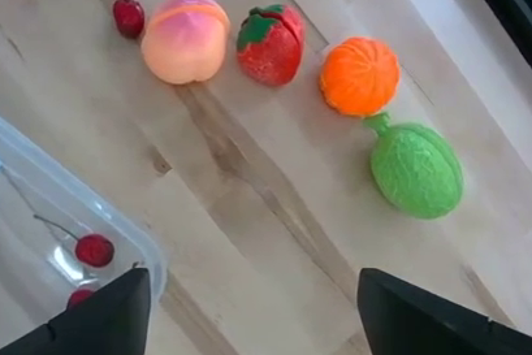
With the gripper at the image centre, which of its sides is more likely to bump the bright green oval fruit @ [416, 172], right or left? -> Right.
The arm must reach the bright green oval fruit @ [416, 172], starting from the stemmed cherry @ [94, 250]; which direction across the image is that, right or left? -> Right.
